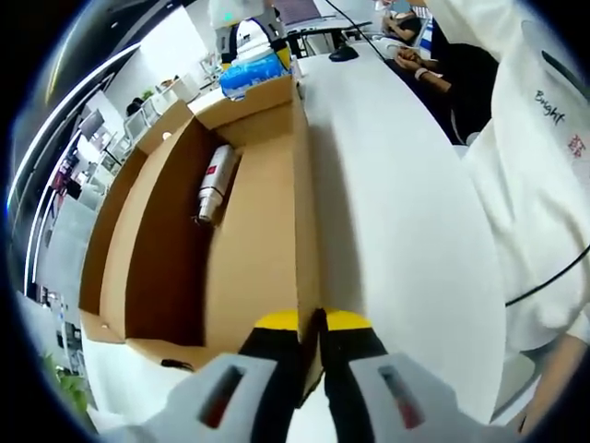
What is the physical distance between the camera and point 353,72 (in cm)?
34.5

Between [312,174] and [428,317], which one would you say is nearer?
[428,317]

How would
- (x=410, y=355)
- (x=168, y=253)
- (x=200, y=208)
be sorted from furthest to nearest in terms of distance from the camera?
(x=200, y=208) → (x=168, y=253) → (x=410, y=355)

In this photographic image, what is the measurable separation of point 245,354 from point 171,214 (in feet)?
0.58

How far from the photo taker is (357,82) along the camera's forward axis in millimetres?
314

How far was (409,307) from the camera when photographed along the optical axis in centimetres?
13.8

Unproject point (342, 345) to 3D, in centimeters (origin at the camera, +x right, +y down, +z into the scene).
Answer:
(1.4, 5.2, 7.1)

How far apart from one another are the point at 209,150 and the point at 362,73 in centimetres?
37.1

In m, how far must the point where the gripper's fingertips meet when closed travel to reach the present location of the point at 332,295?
0.04

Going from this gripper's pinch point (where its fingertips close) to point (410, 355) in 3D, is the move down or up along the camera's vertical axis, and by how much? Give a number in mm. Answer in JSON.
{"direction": "down", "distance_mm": 59}

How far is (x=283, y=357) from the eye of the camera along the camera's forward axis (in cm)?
6.3

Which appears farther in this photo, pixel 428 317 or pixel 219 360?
pixel 428 317

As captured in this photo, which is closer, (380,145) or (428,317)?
(428,317)

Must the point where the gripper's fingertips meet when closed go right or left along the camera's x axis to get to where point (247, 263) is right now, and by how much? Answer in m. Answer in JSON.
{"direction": "left", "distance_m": 0.059}

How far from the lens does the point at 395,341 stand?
0.422 ft

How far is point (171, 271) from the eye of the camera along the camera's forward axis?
0.16 metres

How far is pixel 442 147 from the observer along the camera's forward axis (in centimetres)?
19.9

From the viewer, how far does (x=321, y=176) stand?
0.22 m

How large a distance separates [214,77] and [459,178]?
4.36m

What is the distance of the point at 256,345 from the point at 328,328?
0.04 metres

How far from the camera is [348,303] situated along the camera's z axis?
0.505 feet

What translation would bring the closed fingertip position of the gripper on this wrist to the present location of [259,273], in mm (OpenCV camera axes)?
(-44, -4, 53)

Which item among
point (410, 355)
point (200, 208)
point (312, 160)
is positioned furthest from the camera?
point (312, 160)

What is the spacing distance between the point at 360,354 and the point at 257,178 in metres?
0.22

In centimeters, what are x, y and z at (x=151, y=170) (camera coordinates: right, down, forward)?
(-20.4, -7.0, 18.4)

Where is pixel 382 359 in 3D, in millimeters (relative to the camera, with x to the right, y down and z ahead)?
(28, 52, 58)

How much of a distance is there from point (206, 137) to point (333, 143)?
0.18 metres
